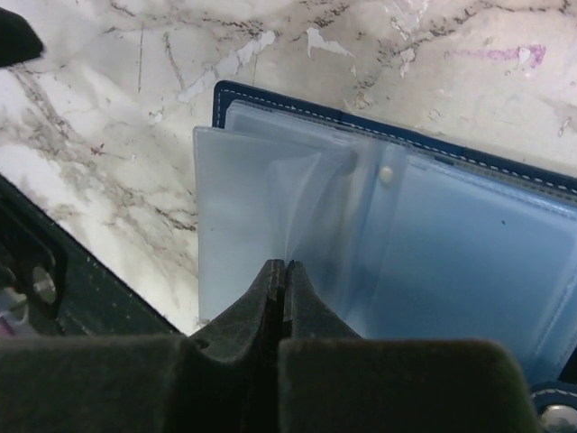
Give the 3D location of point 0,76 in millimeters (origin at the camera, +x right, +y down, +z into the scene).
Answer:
(-197, -96, 273)

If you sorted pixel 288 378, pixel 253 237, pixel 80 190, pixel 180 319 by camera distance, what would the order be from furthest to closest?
pixel 80 190, pixel 180 319, pixel 253 237, pixel 288 378

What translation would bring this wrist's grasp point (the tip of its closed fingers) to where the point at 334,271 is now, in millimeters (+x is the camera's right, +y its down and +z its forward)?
(18, 2, 2)

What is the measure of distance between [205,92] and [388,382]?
16.5 centimetres

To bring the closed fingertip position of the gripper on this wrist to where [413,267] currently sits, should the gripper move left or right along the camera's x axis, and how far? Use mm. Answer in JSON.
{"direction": "right", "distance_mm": 42}

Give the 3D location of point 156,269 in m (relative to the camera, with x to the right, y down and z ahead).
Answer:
(-0.077, 0.031, 0.230)

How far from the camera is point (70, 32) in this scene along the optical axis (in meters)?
0.216

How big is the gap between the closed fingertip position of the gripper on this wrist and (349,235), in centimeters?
2.6

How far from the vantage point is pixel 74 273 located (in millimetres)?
288

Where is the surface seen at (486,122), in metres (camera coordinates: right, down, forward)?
(0.060, -0.028, 0.116)

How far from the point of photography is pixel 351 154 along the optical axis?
0.135 meters

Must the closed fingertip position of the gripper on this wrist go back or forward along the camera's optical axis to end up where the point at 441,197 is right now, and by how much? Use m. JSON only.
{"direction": "back", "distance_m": 0.031}

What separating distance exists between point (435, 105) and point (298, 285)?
71 millimetres

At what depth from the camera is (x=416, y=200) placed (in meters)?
0.124

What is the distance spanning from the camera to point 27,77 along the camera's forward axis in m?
0.253

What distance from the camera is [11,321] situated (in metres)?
0.377

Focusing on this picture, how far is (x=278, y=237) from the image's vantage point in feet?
0.508

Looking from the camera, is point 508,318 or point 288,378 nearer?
point 288,378

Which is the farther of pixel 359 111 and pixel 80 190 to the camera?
pixel 80 190

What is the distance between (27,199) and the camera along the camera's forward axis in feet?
0.995

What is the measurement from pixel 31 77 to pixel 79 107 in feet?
0.172

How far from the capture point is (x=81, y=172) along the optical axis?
24.7 centimetres

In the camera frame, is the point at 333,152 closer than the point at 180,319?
Yes

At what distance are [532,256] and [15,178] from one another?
13.33 inches

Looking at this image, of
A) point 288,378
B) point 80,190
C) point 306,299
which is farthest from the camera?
point 80,190

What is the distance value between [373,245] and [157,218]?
12.8cm

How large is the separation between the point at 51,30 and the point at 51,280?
173mm
